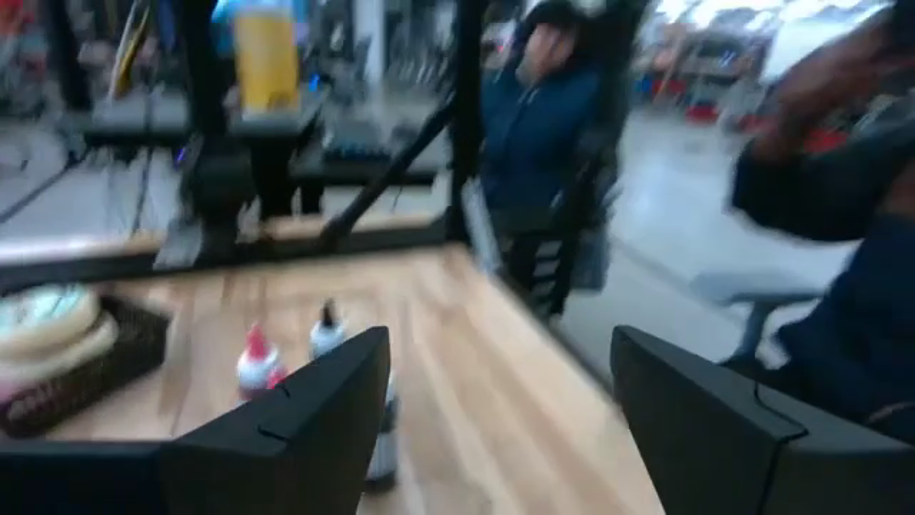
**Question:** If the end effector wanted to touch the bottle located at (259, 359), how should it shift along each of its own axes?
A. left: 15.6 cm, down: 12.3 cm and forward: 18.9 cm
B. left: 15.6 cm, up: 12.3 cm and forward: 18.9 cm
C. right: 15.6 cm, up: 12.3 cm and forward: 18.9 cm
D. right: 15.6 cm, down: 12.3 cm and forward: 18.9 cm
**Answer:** A.

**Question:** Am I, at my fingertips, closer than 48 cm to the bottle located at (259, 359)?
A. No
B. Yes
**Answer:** B.

